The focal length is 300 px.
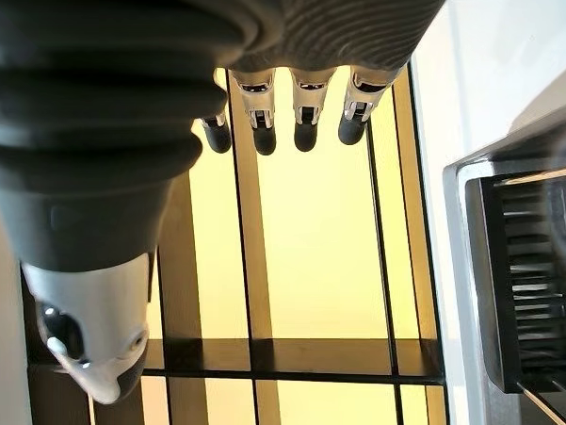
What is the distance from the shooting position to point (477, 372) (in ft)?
1.140

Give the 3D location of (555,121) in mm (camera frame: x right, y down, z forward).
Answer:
(164, -55, 192)

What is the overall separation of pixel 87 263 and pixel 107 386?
1.45 inches

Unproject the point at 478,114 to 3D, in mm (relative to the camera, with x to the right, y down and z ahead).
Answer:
(225, -112, 365)

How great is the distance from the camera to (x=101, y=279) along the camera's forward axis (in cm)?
6.2

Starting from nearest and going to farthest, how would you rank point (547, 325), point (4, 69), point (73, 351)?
1. point (4, 69)
2. point (73, 351)
3. point (547, 325)

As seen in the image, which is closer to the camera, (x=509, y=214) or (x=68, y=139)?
(x=68, y=139)

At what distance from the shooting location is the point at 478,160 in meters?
0.348

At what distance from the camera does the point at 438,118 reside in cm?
46.0

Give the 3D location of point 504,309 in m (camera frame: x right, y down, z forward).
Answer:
(0.235, 0.104, 0.326)

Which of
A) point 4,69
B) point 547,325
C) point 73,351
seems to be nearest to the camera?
point 4,69

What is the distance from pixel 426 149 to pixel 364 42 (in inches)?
19.13

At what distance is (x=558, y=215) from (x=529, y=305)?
0.102 m

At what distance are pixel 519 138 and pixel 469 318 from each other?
0.227 meters

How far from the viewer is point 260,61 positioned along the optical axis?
9.3 cm

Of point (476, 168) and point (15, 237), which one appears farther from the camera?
point (476, 168)

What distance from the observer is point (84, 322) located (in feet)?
0.209

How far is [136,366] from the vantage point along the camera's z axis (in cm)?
7.6

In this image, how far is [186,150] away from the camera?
0.066 metres

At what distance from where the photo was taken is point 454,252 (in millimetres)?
389

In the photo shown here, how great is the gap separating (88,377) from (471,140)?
0.431 m

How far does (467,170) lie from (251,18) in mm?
389

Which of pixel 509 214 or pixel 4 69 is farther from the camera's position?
pixel 509 214
